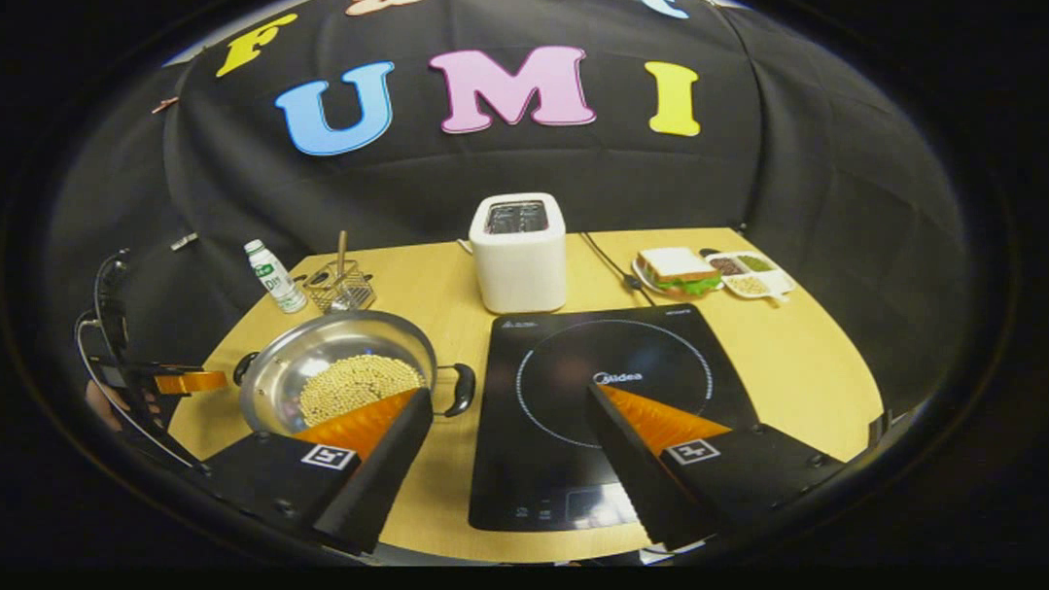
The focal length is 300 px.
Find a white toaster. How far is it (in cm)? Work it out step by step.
Location: (518, 250)
Edge pixels: (472, 253), (566, 253)
Span in the image = 566 − 472 = 94 px
Real span ≈ 11.8 cm
Depth = focal length × real span / span in the image = 300 × 11.8 / 94 = 37.7 cm
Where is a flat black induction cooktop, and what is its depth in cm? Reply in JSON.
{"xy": [553, 405], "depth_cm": 25.0}
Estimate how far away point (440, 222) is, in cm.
76.7
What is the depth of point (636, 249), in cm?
56.5
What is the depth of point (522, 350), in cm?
32.2
